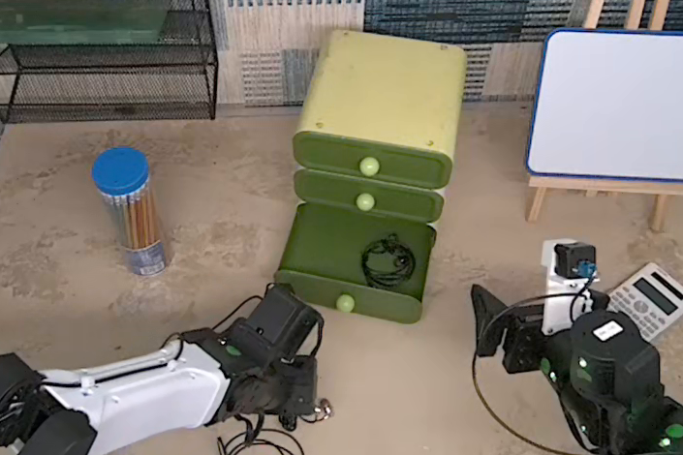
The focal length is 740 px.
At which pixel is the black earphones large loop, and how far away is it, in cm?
(366, 254), 103.5 cm
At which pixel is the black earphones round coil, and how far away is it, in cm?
(386, 260), 103.3 cm
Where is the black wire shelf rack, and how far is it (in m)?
(142, 49), 1.168 m
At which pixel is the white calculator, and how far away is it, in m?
(656, 302), 0.982 m
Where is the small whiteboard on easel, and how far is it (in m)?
(617, 110), 0.996 m
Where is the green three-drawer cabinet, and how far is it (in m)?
(374, 141), 0.895 m
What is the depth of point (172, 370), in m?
0.594
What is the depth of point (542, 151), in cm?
102.2
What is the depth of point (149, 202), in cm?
93.2
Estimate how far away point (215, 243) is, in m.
1.066
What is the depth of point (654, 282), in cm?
100.6
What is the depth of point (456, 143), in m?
0.919
